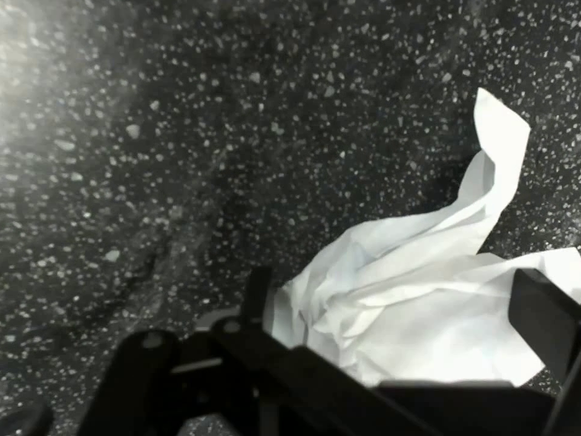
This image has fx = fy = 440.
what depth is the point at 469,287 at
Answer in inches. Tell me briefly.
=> The distance from the camera to the point at 469,287 is 6.6 inches.
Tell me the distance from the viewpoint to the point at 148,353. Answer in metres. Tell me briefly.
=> The point at 148,353 lies at roughly 0.102 metres from the camera.
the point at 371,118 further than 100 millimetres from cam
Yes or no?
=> yes
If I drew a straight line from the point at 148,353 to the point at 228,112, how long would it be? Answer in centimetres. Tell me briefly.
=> Taking depth into account, the point at 148,353 and the point at 228,112 are 8.3 centimetres apart.
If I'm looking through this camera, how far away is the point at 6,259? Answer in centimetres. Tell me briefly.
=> The distance from the camera to the point at 6,259 is 15.5 centimetres.
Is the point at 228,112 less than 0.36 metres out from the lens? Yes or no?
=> yes
